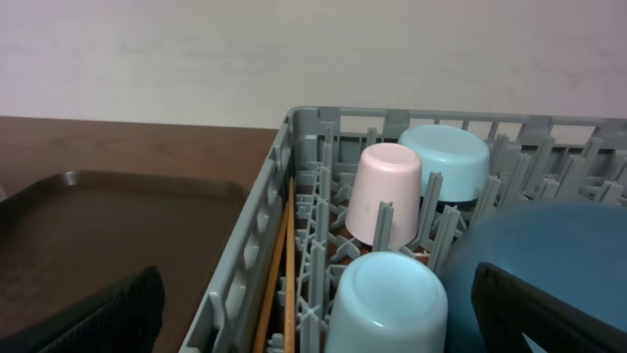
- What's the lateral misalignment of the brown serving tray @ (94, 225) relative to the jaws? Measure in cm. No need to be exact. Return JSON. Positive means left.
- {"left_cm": 26}
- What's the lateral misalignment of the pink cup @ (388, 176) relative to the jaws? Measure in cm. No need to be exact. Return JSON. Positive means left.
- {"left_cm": -7}
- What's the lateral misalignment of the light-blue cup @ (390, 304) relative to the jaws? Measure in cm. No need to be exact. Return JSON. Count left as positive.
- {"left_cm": -4}
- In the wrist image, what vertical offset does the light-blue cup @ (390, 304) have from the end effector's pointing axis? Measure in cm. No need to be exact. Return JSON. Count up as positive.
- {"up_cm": -5}
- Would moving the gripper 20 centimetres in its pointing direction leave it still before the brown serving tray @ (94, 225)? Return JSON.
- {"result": true}
